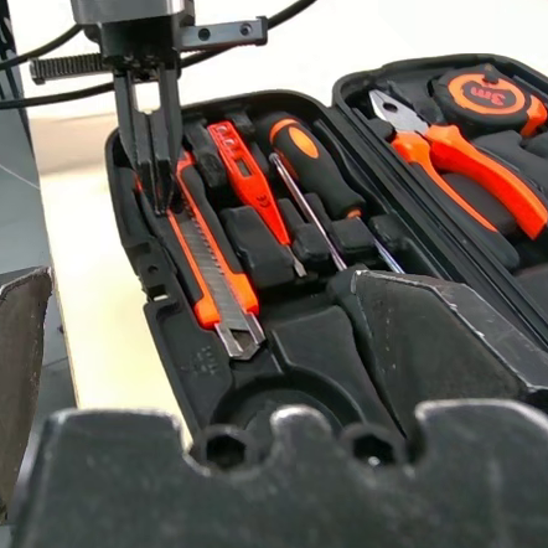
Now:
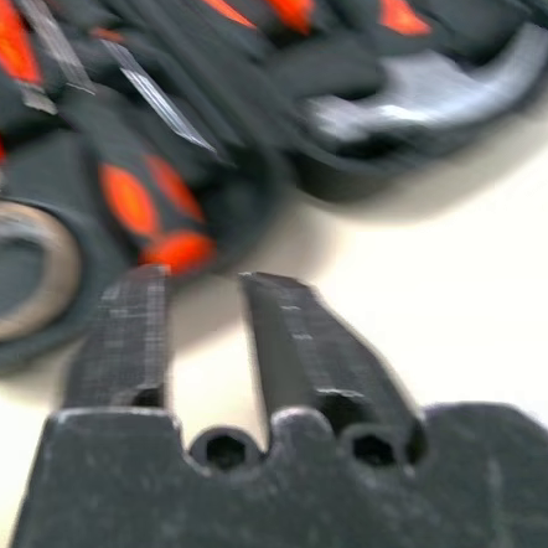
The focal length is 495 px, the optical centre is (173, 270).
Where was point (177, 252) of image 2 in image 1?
hidden
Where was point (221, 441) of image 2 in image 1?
on the gripper
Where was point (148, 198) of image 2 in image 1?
hidden
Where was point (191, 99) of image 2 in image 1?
hidden
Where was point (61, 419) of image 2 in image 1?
on the gripper
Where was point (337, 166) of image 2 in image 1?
out of view
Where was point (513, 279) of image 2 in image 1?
out of view
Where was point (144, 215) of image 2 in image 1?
hidden
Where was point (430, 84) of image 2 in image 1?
out of view
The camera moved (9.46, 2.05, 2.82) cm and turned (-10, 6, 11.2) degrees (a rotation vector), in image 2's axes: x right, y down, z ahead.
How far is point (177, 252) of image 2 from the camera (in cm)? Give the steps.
Match in image 1: hidden, so can't triangulate
Estimated depth ~ 16.7 cm
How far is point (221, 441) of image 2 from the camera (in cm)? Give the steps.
Match in image 1: it moves with the camera, so can't triangulate
Estimated depth ~ 6.1 cm
